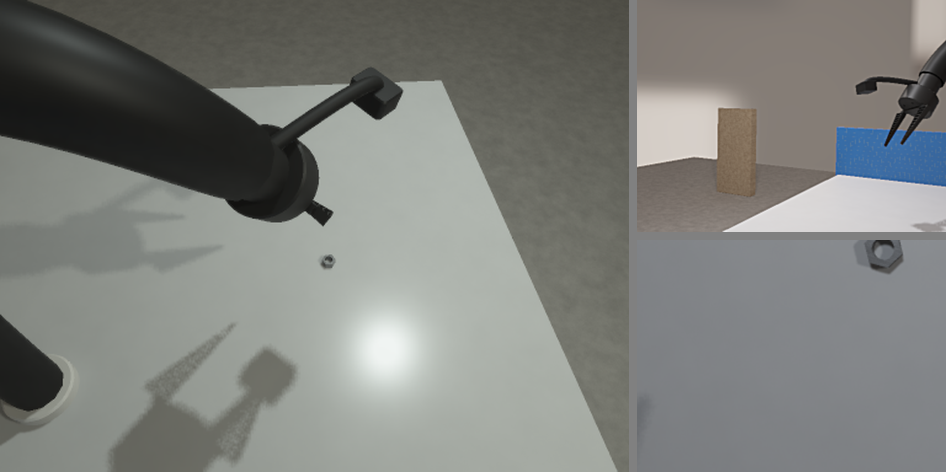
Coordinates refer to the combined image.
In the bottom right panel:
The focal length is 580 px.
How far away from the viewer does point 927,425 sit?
339 millimetres

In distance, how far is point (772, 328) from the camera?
14.03 inches

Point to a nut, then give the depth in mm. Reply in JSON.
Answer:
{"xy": [871, 249], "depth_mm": 322}

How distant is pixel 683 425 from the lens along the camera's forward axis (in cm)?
38.4

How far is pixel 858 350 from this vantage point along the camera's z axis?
0.344m
